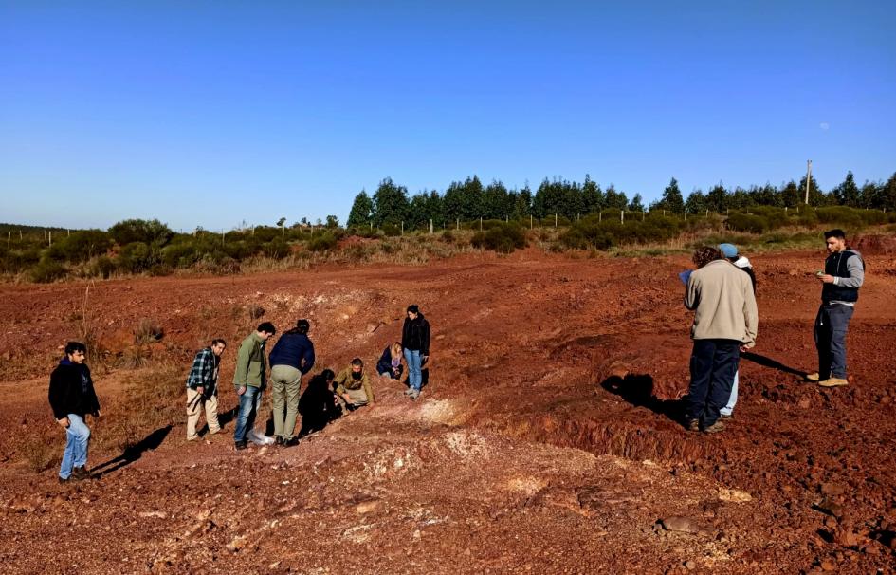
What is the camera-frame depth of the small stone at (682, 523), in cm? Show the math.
Edge pixels: (661, 521), (698, 526)
Physical size across the view ≈ 26.4 cm
Size in pixels = sqrt((698 - 661)^2 + (526 - 521)^2) = 37 px
Focal length ≈ 620 px
Depth = focal length * physical size / size in pixels = 620 * 26.4 / 37 = 442.4 cm
